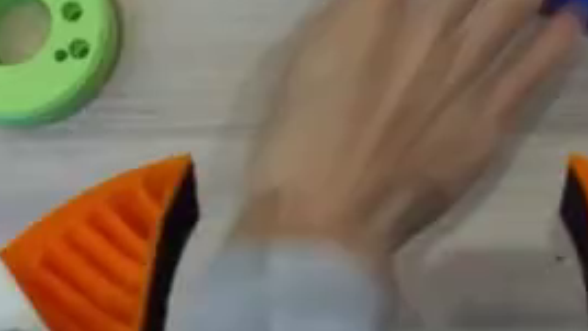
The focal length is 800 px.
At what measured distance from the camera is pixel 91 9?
1.240 feet

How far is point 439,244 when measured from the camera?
0.42 metres

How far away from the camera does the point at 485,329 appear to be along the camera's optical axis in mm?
423

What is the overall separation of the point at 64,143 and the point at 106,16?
69 millimetres

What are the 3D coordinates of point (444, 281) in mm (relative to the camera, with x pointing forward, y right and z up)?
(419, 79, -61)

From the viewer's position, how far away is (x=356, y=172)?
28.8 centimetres

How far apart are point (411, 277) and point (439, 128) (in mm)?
136

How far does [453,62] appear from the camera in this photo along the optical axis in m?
0.30

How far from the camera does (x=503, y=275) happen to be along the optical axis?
1.377ft

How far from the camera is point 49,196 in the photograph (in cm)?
40.9

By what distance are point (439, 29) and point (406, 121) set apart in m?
0.04

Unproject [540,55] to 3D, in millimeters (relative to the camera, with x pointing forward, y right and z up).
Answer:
(327, 103, 46)

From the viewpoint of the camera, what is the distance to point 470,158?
1.019ft

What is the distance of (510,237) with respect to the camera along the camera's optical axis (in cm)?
41.8

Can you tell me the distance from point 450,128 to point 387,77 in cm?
3.2

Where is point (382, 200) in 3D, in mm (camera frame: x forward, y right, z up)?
(291, 32, -13)

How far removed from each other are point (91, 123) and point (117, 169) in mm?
26
